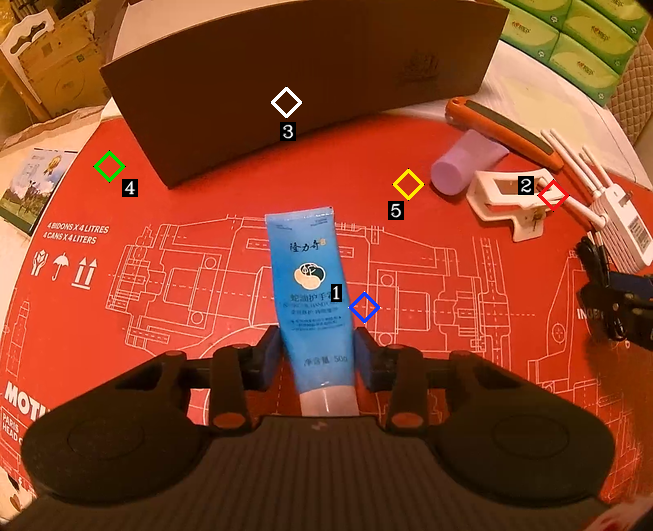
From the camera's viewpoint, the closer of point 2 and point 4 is point 2.
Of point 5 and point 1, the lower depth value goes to point 1.
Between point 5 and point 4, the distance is 0.275 m.
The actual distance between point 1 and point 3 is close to 0.153 m.
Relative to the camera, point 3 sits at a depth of 0.200 m.
